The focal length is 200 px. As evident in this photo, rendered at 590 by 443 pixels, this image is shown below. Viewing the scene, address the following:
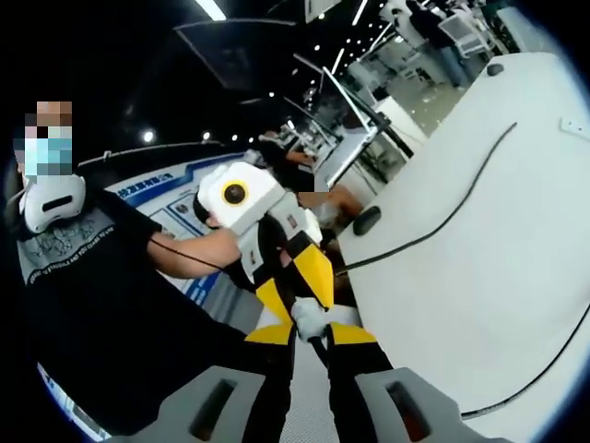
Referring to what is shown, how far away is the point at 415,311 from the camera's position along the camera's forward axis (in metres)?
0.245

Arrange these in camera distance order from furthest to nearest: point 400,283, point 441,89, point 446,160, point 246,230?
point 441,89, point 446,160, point 400,283, point 246,230

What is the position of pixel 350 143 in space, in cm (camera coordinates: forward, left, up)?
(64.6, -16.9, 30.7)

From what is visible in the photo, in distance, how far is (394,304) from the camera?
0.291 metres

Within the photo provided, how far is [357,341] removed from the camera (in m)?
0.081

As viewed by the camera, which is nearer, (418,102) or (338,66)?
(418,102)

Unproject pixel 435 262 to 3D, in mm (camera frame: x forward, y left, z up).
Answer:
(269, -219, -57)

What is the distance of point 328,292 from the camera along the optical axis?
0.473ft

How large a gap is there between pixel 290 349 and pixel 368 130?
0.585 metres

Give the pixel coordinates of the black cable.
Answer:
(320, 349)

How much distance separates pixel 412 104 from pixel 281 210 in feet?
14.298

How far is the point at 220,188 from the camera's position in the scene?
166 millimetres

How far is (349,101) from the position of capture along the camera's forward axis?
448 millimetres

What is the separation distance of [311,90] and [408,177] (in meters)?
4.549

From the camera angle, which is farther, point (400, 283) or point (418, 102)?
point (418, 102)

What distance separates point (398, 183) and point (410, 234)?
0.745 ft

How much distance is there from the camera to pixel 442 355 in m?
0.159

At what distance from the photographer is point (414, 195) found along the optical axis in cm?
42.6
